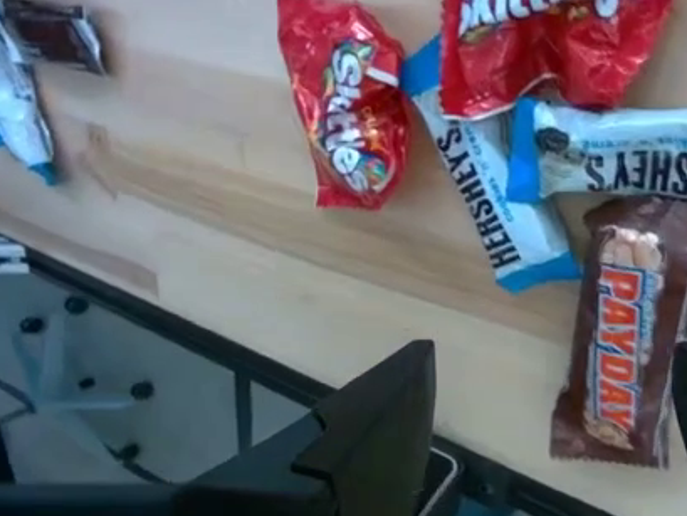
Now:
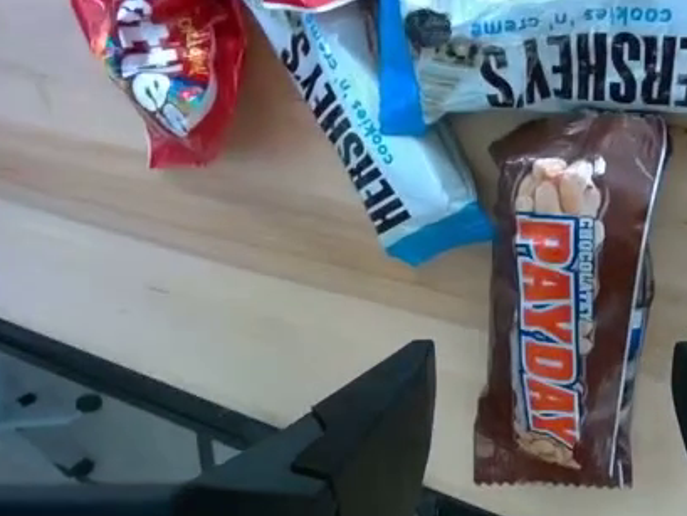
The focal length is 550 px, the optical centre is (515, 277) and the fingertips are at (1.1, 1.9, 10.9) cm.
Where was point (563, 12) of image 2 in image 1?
[645, 138]
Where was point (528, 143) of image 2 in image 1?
[612, 216]
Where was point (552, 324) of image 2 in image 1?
[621, 341]
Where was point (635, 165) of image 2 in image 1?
[686, 238]
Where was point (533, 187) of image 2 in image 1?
[614, 247]
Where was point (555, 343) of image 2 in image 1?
[621, 355]
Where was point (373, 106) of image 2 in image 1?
[503, 182]
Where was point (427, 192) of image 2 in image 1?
[535, 243]
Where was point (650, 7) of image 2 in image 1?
out of view
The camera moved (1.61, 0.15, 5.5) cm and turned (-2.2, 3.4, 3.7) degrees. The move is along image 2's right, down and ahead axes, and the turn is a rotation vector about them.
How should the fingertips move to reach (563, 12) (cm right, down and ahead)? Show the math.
Same point in image 1: (645, 138)
Lens distortion: small
With the camera's turn undone = (645, 138) rotated by (2.2, -3.4, -3.7) degrees = (602, 110)
Shift in y = 110 - 12 = 98 px
Pixels from centre = 110 - 277 = -167 px
Depth = (focal length * move down - pixels from centre * move ahead) / shift = (550 * 0.15 - (-167) * 5.5) / 98 = (82.5 - (-918.5)) / 98 = 1001 / 98 = 10.2 cm
Right of the camera = (x - centre x) * depth / focal length = (563 - 515) * 10.2 / 550 = 0.9 cm
Down from the camera = (y - centre y) * depth / focal length = (12 - 277) * 10.2 / 550 = -4.9 cm
Offset = (right, down, depth) - fingertips = (0.9, -4.9, 10.2) - (1.1, 1.9, 10.9) = (-0.2, -6.8, -0.7) cm
If I closed now, would that point be between the fingertips? no
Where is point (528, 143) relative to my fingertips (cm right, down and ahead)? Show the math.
Same point in image 1: (612, 216)
Lens distortion: small
With the camera's turn undone = (612, 216) rotated by (2.2, -3.4, -3.7) degrees = (574, 190)
Shift in y = 190 - 143 = 47 px
Pixels from centre = 190 - 277 = -87 px
Depth = (focal length * move down - pixels from centre * move ahead) / shift = (550 * 0.15 - (-87) * 5.5) / 47 = (82.5 - (-478.5)) / 47 = 561 / 47 = 11.9 cm
Right of the camera = (x - centre x) * depth / focal length = (528 - 515) * 11.9 / 550 = 0.3 cm
Down from the camera = (y - centre y) * depth / focal length = (143 - 277) * 11.9 / 550 = -2.9 cm
Offset = (right, down, depth) - fingertips = (0.3, -2.9, 11.9) - (1.1, 1.9, 10.9) = (-0.8, -4.8, 1.0) cm
If I closed now, would that point be between the fingertips? no
